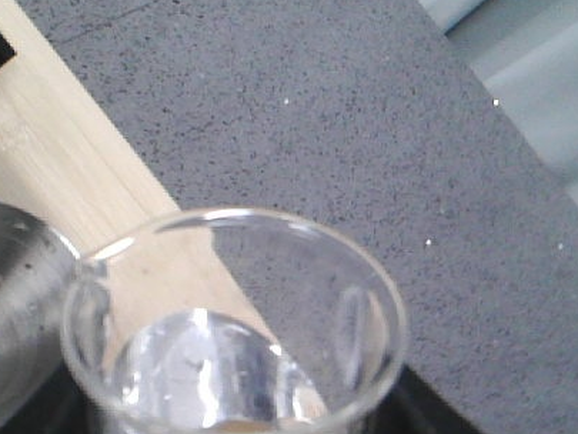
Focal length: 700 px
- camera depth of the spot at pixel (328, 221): 406 mm.
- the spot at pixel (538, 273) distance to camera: 503 mm.
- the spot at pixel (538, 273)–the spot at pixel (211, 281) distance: 420 mm.
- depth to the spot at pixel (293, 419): 140 mm.
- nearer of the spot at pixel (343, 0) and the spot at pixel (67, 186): The spot at pixel (67, 186).
